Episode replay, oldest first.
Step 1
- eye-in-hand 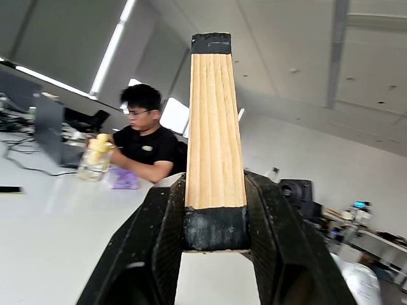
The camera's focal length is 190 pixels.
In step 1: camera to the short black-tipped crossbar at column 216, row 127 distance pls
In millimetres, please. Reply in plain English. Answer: It's 111 millimeters away.
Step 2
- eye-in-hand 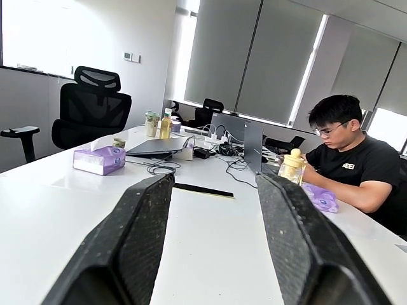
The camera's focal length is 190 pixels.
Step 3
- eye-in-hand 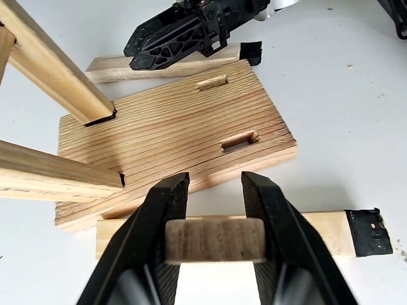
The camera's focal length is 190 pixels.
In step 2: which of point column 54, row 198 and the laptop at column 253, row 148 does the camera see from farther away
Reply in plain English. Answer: The laptop at column 253, row 148, I'd say.
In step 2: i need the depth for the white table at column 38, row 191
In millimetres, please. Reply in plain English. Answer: It's about 421 millimeters away.
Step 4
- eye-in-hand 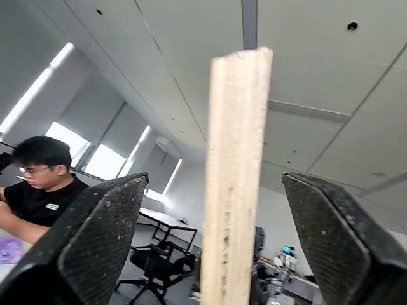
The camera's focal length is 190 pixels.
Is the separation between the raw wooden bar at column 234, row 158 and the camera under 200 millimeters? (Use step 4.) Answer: yep
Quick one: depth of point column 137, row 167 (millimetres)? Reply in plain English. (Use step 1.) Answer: Estimated at 1024 millimeters.
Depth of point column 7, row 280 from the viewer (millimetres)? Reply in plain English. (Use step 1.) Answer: It's about 292 millimeters away.
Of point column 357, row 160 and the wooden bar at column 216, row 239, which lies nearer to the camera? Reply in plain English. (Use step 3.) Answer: That's the wooden bar at column 216, row 239.
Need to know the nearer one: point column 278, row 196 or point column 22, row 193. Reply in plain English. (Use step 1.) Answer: Pretty sure it's point column 278, row 196.
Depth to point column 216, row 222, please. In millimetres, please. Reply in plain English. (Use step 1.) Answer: 83 millimeters or so.
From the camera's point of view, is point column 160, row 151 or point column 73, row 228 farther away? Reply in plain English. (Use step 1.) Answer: That's point column 160, row 151.
